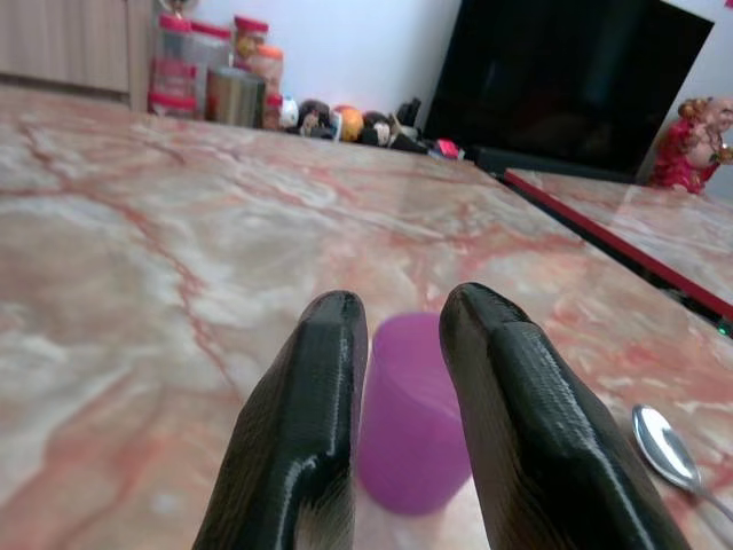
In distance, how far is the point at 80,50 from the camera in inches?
31.85

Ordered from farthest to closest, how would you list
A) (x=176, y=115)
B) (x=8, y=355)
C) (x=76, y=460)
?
(x=176, y=115)
(x=8, y=355)
(x=76, y=460)

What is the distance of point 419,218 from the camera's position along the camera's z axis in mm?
617

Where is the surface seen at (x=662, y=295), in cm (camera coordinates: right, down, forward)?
(36.4, 2.8, 57.3)

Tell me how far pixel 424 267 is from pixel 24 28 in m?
0.799

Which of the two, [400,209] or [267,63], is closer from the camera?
[400,209]

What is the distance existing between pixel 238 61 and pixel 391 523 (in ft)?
4.474

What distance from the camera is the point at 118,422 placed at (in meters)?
0.244

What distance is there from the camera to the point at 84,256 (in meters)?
0.368

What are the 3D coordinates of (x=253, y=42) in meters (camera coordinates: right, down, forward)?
(-0.327, -0.648, 1.304)

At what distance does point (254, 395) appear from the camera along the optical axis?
68 mm

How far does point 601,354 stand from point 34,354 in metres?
0.429

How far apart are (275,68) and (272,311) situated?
3.628ft

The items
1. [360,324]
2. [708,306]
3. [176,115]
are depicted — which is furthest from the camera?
[176,115]

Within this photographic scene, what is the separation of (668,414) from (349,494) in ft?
1.269

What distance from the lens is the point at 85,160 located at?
0.538 metres

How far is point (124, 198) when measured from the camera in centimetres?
47.5

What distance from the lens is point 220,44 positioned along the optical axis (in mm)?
1238

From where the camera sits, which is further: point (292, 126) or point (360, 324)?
point (292, 126)

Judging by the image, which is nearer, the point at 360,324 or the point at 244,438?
the point at 244,438

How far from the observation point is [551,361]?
67 millimetres

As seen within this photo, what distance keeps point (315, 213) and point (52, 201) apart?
0.262 meters

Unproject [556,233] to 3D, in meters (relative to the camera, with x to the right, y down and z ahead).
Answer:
(0.279, -0.059, 0.693)
